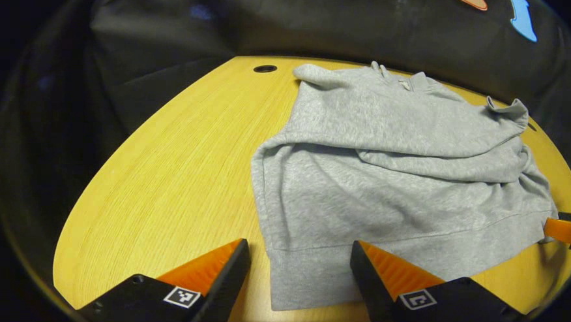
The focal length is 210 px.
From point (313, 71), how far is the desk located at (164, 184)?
Around 28.1 centimeters.

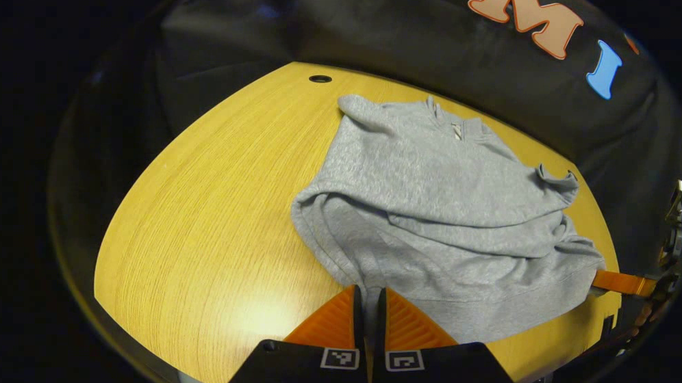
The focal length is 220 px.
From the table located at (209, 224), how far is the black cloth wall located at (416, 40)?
Around 50.2 centimeters.

